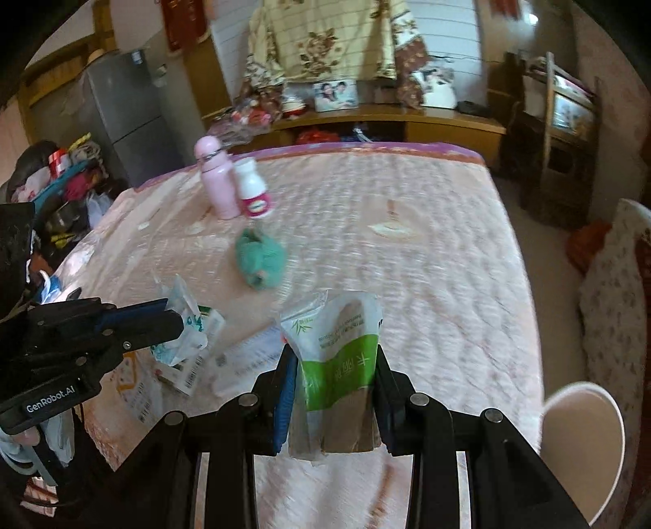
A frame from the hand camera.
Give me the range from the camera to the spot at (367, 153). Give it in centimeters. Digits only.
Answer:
55.5
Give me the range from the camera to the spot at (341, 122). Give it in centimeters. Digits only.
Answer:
123.4
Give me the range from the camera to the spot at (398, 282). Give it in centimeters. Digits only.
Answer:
28.4
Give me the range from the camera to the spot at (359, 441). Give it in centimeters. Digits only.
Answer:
8.7
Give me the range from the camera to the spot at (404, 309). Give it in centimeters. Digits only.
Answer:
25.9
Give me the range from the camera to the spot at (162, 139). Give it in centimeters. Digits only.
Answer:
138.4
